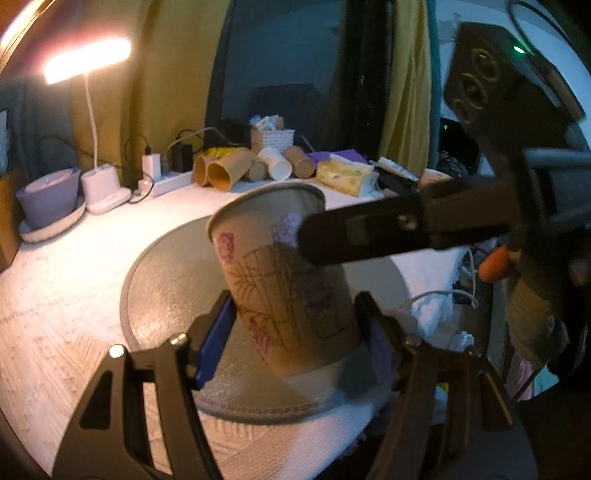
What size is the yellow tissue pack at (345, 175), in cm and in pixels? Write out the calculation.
Physical size ≈ 14.3 cm
Opposite edges: (317, 167), (376, 185)
Size in the image = sqrt((376 - 317)^2 + (185 - 167)^2) = 62 px
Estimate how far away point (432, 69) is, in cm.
79.0
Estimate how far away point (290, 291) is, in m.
0.091
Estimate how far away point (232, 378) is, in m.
0.127
